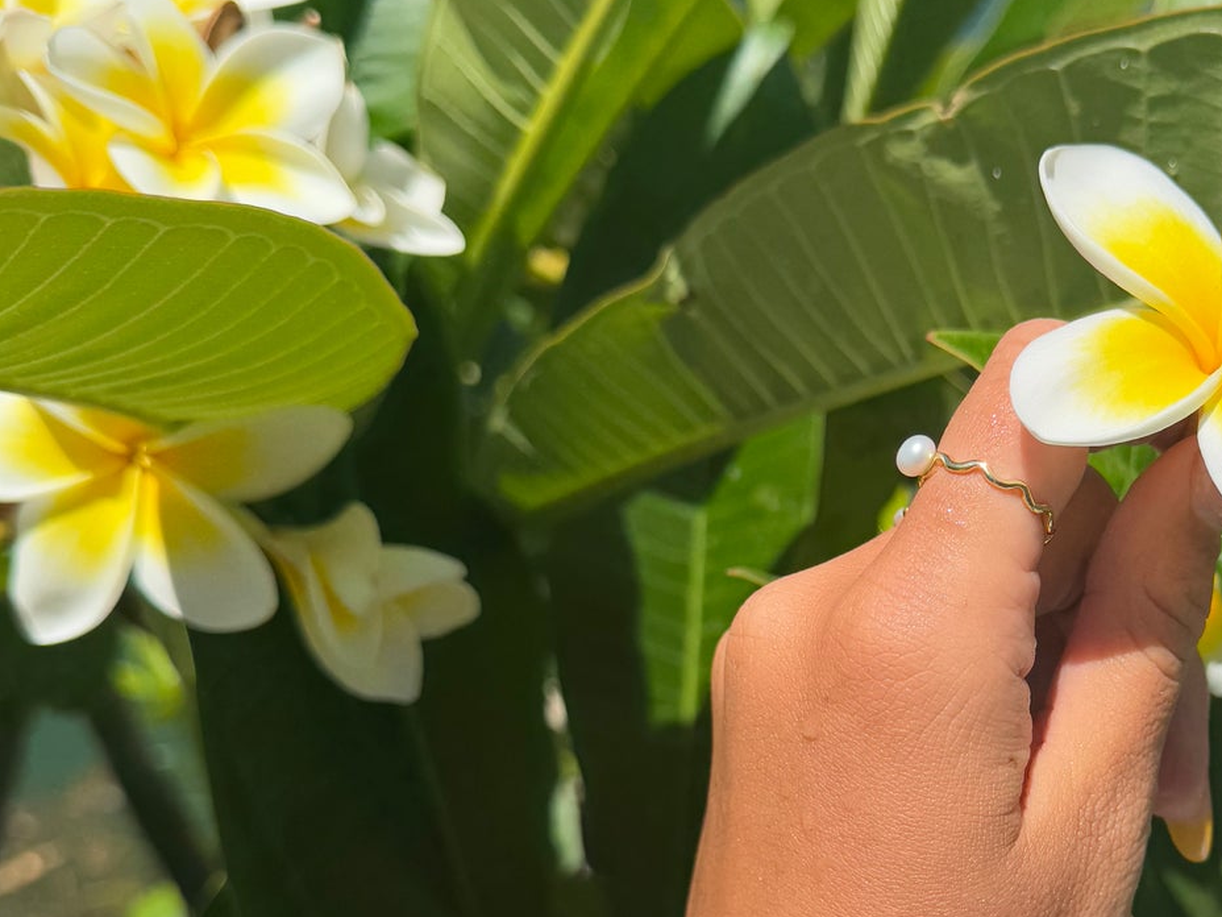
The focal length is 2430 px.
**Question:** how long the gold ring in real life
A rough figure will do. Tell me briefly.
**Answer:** 19 mm.

